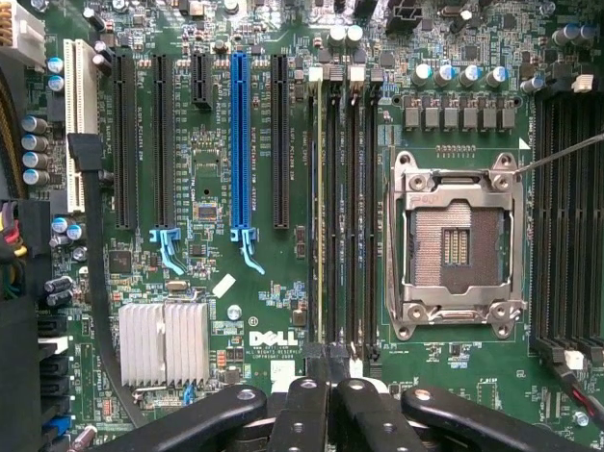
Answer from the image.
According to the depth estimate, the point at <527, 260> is 20.9 cm from the camera.
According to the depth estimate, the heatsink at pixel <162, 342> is 19.8 cm from the camera.
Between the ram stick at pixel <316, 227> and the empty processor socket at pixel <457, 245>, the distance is 7.7 cm.
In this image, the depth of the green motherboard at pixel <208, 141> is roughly 20.4 cm.
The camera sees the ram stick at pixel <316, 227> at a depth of 20.2 cm.
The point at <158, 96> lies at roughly 19.5 cm from the camera.
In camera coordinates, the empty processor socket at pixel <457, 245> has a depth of 20.5 cm.
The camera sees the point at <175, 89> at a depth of 20.3 cm.
